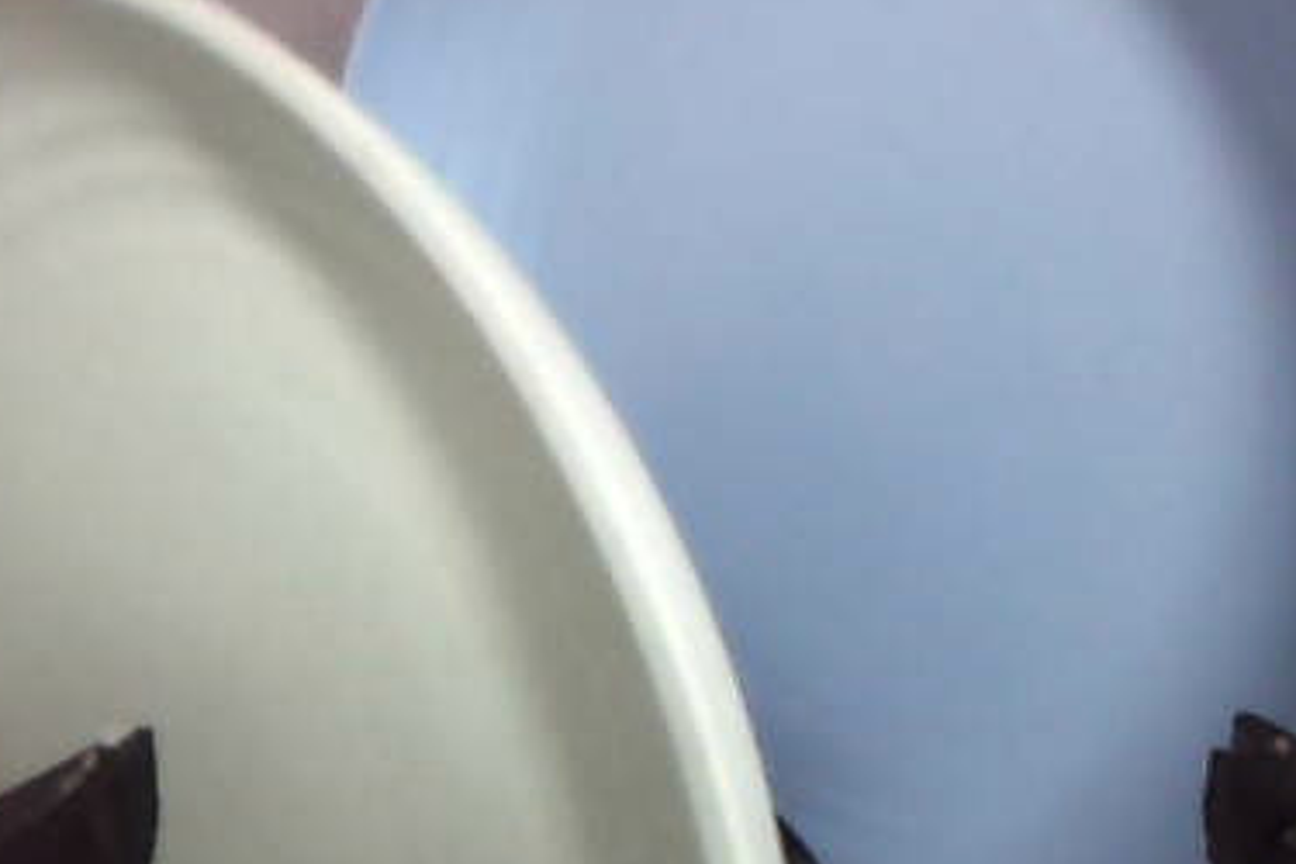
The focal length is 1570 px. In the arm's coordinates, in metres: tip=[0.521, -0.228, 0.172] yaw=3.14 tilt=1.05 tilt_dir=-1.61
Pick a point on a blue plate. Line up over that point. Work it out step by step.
Blue plate: at (1000, 119)
Where the gripper would land: (691, 777)
Error right in the picture ≈ 0.046 m
Error up in the picture ≈ 0.118 m
Picture right, in the arm's axes = (cos(yaw), sin(yaw)) = (cos(3.14), sin(3.14)) = (-1.000, 0.002)
Picture up, in the arm's axes = (-sin(yaw), cos(yaw)) = (-0.002, -1.000)
Move = error right · picture right + error up · picture up = 0.046 · (-1.000, 0.002) + 0.118 · (-0.002, -1.000) = (-0.046, -0.118) m
Goal = tip + move = (0.521, -0.228) + (-0.046, -0.118) = (0.475, -0.346) m
Length of the move = √((-0.046)² + (-0.118)²) = 0.127 m
Lined up to begin with (within 0.02 m)? 0.127 ≥ 0.02, so no
